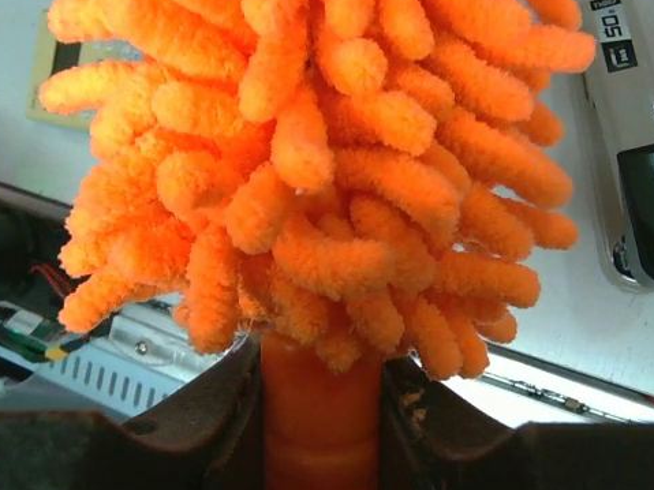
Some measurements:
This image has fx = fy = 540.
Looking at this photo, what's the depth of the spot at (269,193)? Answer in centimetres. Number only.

8.2

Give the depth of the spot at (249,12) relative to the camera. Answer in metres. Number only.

0.079

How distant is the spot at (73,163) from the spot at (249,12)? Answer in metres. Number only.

0.364

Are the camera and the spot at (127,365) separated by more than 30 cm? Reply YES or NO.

YES.

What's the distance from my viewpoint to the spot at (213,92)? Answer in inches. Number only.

3.3

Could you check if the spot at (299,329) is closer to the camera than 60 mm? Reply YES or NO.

NO.

